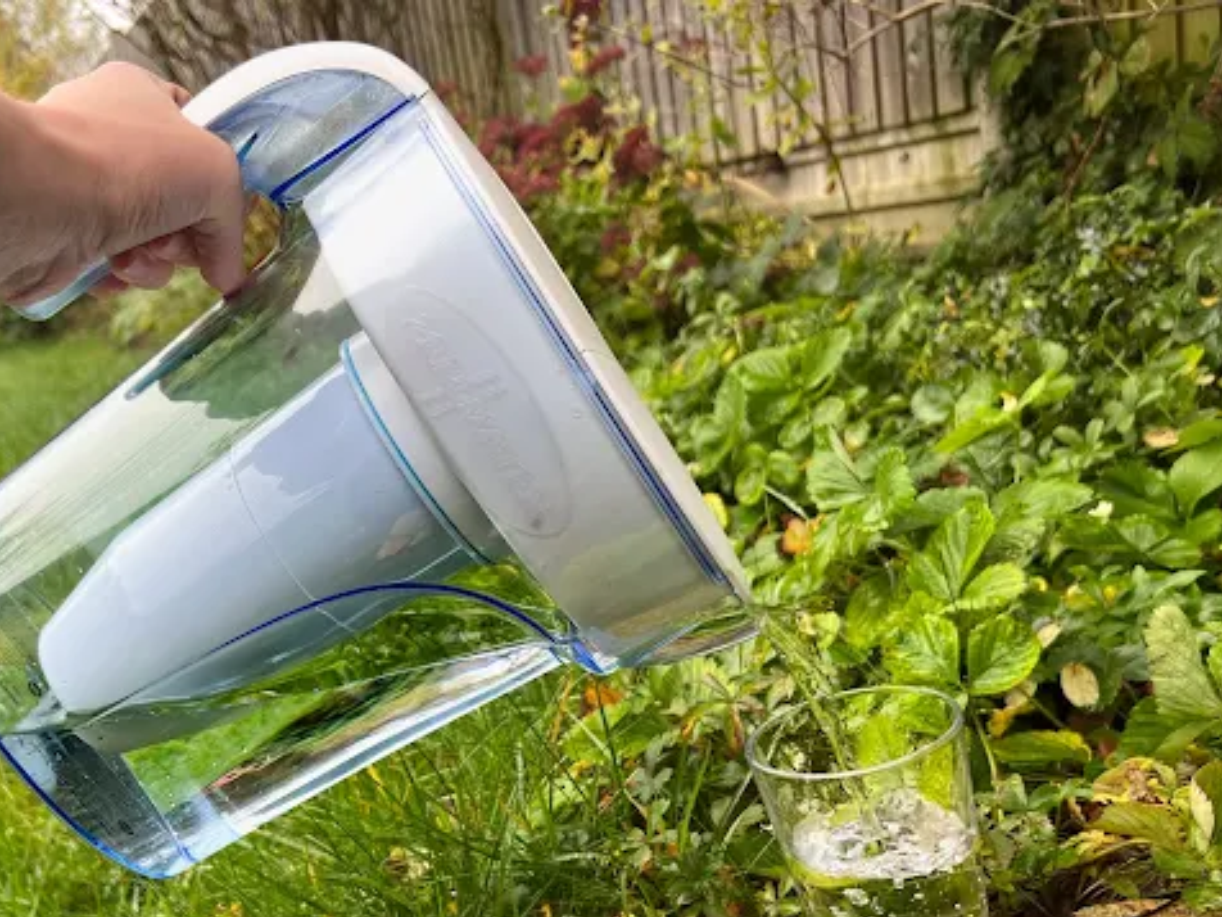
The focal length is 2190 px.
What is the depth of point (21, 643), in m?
0.824
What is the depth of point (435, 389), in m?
0.698
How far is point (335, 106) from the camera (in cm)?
78.8
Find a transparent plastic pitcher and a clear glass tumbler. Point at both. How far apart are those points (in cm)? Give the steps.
Transparent plastic pitcher: pixel (322, 499), depth ≈ 74.1 cm
Clear glass tumbler: pixel (886, 856), depth ≈ 77.9 cm
Offset across the image ≈ 23.6 cm
Depth offset = 77.9 − 74.1 = 3.8 cm
Straight-line distance = √(offset across the image² + depth offset²) = √(23.6² + 3.8²) = 23.9 cm
